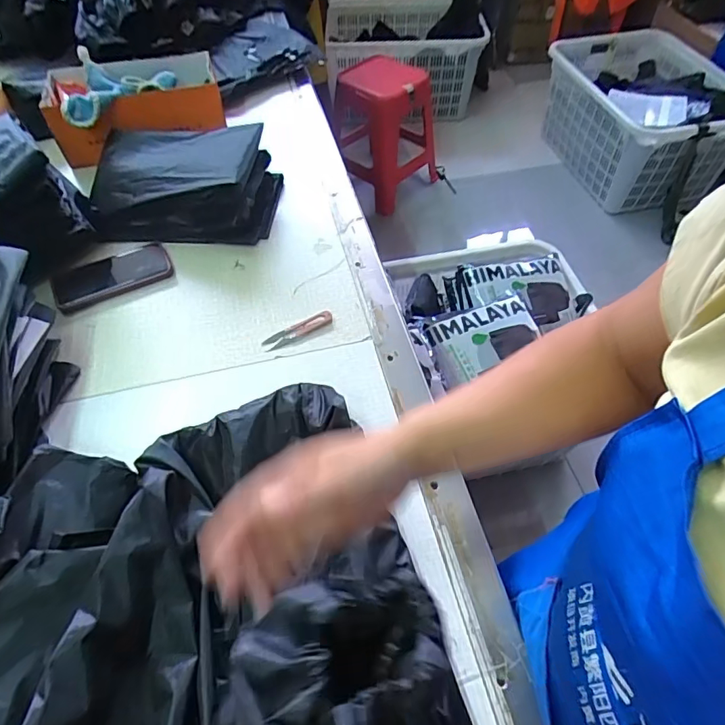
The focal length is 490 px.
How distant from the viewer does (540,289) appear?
1359mm

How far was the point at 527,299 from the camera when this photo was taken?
52.10 inches

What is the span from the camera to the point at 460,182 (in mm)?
2756

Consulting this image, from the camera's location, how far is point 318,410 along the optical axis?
535 millimetres

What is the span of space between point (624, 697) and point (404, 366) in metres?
0.44

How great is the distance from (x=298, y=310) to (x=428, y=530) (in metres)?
0.36

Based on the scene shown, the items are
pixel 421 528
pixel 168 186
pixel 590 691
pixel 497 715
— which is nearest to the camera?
pixel 590 691

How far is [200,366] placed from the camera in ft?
2.14

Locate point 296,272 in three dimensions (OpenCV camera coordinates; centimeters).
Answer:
(-10.1, -13.7, 75.4)

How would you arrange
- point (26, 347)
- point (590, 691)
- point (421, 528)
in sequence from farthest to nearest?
point (26, 347) > point (421, 528) > point (590, 691)

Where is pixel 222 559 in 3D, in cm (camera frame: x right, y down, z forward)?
(-9.0, 12.7, 31.7)

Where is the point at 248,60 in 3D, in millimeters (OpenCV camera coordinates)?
(-264, -700, 1144)

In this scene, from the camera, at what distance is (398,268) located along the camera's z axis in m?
1.46

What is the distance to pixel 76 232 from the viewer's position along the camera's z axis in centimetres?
72.6

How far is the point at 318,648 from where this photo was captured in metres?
0.20

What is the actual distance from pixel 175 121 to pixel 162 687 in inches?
36.61

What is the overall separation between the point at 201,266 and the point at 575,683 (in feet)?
2.30

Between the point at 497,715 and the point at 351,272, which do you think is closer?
the point at 497,715

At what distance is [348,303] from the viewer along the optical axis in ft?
2.36

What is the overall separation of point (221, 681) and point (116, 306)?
519mm

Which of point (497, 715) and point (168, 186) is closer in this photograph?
point (497, 715)

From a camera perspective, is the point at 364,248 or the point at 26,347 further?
the point at 364,248

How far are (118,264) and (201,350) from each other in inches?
10.04
